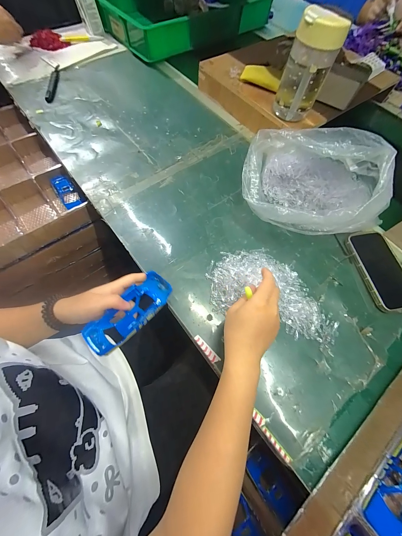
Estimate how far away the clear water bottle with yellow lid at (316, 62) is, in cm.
40.8
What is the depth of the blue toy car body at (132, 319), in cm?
30.6
